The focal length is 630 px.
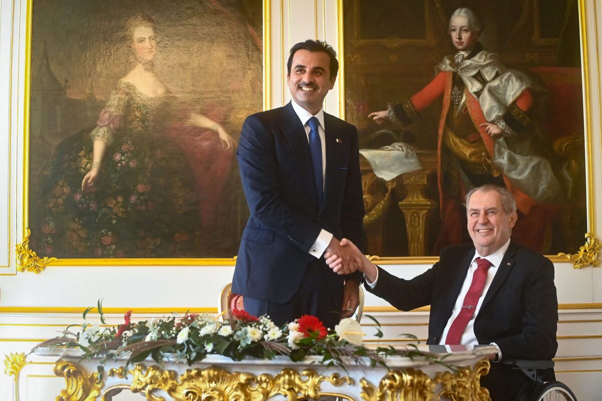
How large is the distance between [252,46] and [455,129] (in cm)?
170

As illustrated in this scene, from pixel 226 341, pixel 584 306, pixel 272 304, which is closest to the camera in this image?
pixel 226 341

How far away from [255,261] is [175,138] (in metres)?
2.41

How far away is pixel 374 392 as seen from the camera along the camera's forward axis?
82.5 inches

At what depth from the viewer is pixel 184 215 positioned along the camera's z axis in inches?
191

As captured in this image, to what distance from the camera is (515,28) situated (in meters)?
4.91

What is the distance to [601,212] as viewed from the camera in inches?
190

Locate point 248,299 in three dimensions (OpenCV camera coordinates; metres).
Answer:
(-0.23, 0.43, 2.73)

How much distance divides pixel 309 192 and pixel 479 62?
2665 mm

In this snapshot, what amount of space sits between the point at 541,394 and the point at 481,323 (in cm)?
48

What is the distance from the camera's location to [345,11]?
193 inches

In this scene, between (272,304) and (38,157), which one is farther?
(38,157)

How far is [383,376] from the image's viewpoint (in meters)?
2.09

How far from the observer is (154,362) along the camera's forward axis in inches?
85.3

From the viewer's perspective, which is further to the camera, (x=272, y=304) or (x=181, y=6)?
(x=181, y=6)

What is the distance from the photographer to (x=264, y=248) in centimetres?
275

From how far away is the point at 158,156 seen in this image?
16.0 ft

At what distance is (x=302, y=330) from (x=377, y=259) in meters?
2.72

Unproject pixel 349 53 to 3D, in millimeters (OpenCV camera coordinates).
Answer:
(374, -1139, 4867)

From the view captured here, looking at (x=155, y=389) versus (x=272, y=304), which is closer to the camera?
(x=155, y=389)

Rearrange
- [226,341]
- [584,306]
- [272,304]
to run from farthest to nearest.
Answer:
[584,306], [272,304], [226,341]

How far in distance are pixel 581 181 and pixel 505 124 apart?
0.73 metres

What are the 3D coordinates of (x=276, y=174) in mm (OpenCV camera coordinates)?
(-112, -116, 2832)
